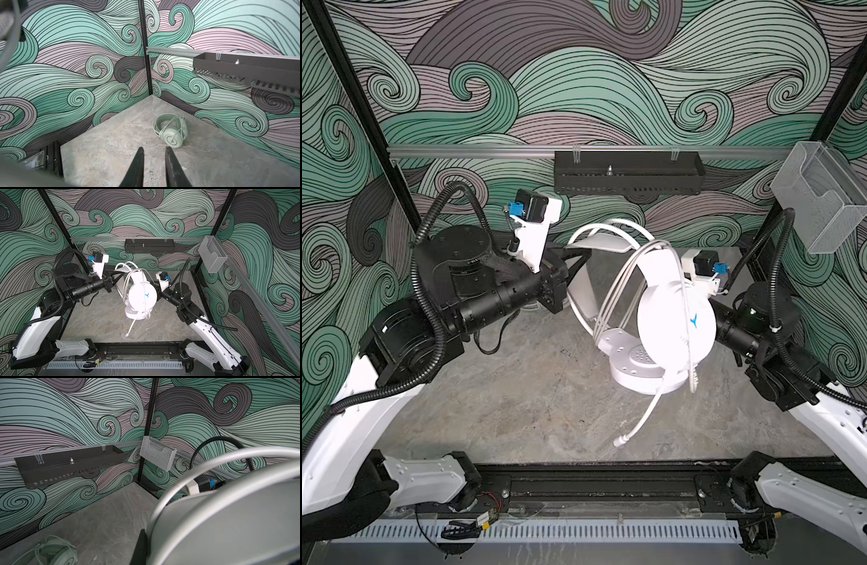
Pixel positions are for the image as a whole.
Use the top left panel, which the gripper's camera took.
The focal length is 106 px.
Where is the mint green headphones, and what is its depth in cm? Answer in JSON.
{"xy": [170, 131], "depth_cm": 50.3}
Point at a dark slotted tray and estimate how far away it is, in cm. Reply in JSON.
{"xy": [243, 67], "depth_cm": 32.5}
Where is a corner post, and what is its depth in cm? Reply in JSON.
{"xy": [148, 72], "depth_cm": 94.9}
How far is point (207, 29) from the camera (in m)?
0.505
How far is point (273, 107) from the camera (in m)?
0.428
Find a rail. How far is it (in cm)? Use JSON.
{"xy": [170, 51], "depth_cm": 66.8}
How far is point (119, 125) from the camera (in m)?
0.702
